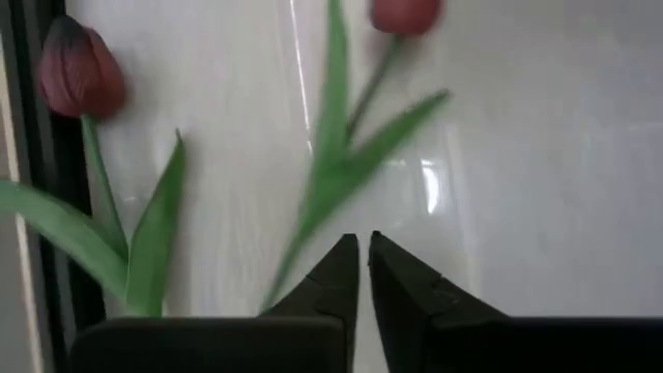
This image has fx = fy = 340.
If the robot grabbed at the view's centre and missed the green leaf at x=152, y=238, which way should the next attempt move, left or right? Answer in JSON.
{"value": "left"}
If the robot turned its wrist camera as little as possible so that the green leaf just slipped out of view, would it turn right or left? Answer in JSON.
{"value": "right"}
